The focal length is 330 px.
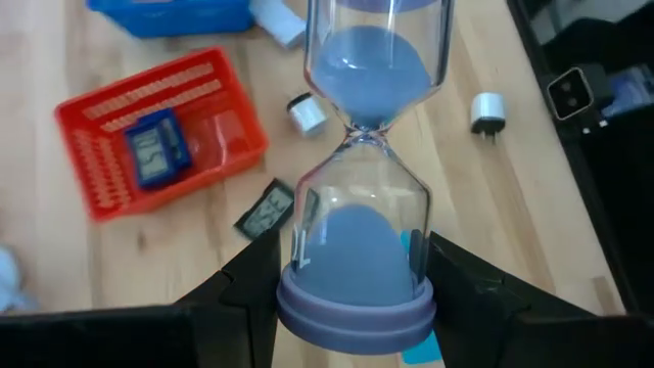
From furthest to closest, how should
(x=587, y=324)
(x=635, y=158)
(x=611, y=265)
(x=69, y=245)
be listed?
(x=635, y=158), (x=611, y=265), (x=69, y=245), (x=587, y=324)

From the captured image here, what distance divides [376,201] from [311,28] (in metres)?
0.045

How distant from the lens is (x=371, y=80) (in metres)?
0.077

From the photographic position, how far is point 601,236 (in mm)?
337

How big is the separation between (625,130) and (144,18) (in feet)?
1.720

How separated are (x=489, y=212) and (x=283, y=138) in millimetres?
223

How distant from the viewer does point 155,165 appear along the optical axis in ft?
0.968

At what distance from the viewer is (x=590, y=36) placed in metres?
0.394

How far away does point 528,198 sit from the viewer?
341 mm

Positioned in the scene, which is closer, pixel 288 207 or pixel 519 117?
pixel 288 207

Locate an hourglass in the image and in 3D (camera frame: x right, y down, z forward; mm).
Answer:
(360, 194), at (7, 2, 77)

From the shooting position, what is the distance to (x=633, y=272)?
330mm

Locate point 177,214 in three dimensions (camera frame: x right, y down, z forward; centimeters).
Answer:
(-14.6, 2.6, 31.5)

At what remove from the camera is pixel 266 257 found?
0.084 metres

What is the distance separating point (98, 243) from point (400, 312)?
0.327 meters

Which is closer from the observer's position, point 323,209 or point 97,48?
point 323,209

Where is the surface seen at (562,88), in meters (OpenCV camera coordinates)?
(0.247, -0.105, 0.347)

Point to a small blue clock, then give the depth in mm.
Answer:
[156, 150], 300 mm

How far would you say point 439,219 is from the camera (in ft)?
1.083
